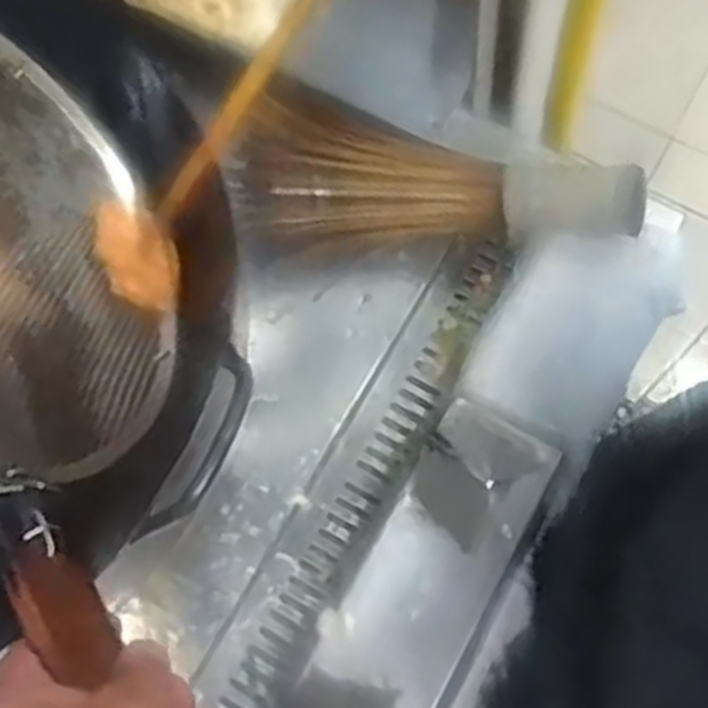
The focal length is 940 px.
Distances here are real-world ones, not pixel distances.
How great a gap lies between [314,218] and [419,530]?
9.11 inches

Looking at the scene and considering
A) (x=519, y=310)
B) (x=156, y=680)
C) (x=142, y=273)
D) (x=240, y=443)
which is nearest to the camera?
(x=156, y=680)

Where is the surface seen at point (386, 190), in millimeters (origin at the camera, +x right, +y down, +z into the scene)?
(24, -117, 664)

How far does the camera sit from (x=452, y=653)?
57.4 cm

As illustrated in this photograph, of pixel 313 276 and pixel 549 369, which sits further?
pixel 313 276

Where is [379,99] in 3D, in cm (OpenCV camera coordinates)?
(2.0, -18.9, 69.1)

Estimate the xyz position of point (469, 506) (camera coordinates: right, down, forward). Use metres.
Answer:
(0.073, 0.094, 0.590)

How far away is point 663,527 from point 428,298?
425 mm

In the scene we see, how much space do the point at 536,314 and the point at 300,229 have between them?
0.178 metres

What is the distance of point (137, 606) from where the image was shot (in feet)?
2.225

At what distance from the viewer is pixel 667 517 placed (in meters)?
0.308

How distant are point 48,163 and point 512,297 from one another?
30.4 centimetres

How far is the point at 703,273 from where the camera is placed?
1.528 metres

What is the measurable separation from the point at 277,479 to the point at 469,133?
0.964 feet

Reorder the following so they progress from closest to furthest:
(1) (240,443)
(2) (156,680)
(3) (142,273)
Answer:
(2) (156,680) → (3) (142,273) → (1) (240,443)

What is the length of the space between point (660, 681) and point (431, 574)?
12.01 inches

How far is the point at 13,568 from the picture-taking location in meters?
0.410

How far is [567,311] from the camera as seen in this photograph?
63.8 centimetres

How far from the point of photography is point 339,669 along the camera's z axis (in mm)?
573

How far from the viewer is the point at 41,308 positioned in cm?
55.6

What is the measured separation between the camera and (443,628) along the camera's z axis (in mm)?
577

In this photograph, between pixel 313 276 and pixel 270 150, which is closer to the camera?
pixel 270 150

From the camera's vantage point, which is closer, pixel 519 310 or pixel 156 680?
pixel 156 680
